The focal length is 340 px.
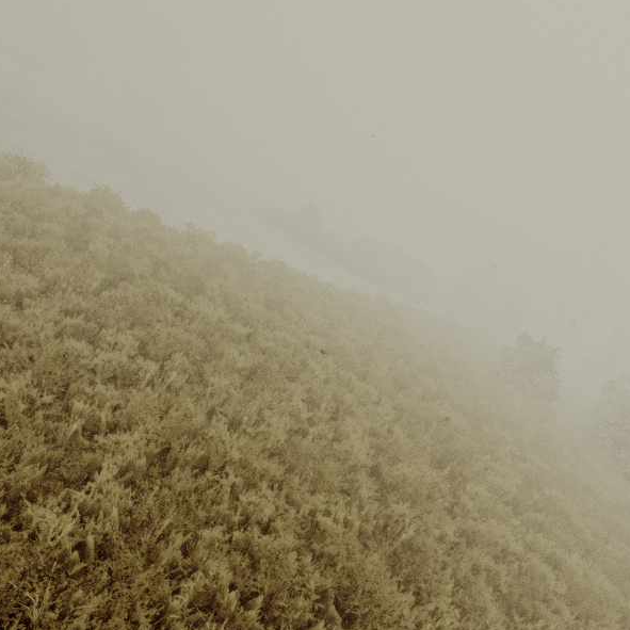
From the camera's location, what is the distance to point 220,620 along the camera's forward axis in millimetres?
3200

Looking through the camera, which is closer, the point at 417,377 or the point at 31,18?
the point at 417,377

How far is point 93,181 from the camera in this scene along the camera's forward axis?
13.7 meters

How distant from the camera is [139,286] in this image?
7.15m

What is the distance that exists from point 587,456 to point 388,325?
7.98 m

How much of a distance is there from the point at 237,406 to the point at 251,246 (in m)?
13.5

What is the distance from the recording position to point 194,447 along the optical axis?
4.18 meters

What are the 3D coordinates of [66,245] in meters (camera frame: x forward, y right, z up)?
(7.04, -5.11, 1.43)

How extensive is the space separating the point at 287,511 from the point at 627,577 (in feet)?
25.8

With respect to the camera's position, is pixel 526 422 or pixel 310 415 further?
pixel 526 422

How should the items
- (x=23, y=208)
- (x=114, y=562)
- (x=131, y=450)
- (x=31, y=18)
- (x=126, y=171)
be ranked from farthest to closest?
(x=31, y=18) > (x=126, y=171) > (x=23, y=208) > (x=131, y=450) > (x=114, y=562)

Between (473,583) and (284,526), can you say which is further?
(473,583)

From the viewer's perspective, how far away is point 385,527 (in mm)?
5183

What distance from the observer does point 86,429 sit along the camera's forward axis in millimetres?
4197

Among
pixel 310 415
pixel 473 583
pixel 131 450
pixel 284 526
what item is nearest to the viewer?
pixel 131 450

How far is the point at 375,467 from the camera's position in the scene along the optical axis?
615 cm

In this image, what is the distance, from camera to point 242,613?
332cm
